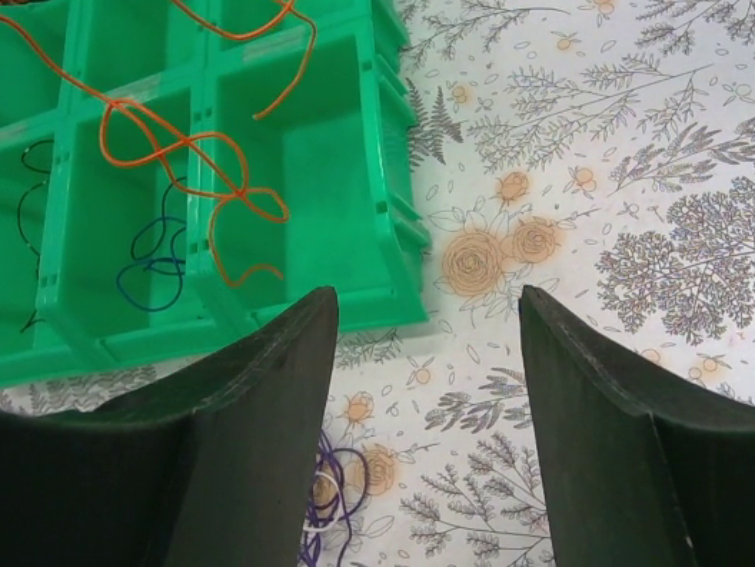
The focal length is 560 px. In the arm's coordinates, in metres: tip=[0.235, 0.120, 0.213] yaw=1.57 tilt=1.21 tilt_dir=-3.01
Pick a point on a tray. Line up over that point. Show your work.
Tray: pixel (332, 166)
Spot straight below the gripper: (545, 361)
Gap right in the image ≈ -0.144 m
Gap up in the image ≈ 0.141 m
Image right, in the arm's axes = (cos(yaw), sin(yaw)) = (cos(1.57), sin(1.57)) = (0.001, 1.000)
Image up, in the arm's axes = (-sin(yaw), cos(yaw)) = (-1.000, 0.001)
Move = gap right × image right + gap up × image up = -0.144 × (0.001, 1.000) + 0.141 × (-1.000, 0.001) = (-0.141, -0.144) m
New position = tip + move = (0.235, 0.120) + (-0.141, -0.144) = (0.094, -0.024) m
Length of the move = √((-0.141)² + (-0.144)²) = 0.202 m
Lined up to begin with (within 0.02 m)? 0.202 ≥ 0.02, so no
